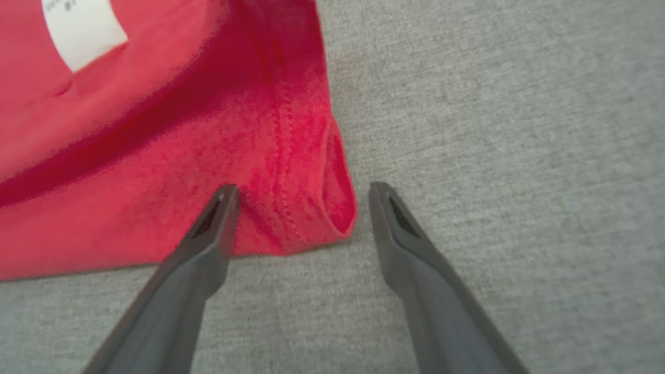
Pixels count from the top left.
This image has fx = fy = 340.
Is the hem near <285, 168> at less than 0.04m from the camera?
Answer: no
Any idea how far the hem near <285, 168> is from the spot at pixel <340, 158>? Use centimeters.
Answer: 1.7cm
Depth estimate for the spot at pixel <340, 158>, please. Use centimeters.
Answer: 10.5cm
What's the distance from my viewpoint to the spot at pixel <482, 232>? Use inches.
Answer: 3.7in
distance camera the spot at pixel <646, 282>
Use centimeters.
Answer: 8.5cm
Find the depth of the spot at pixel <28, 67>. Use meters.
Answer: 0.159m
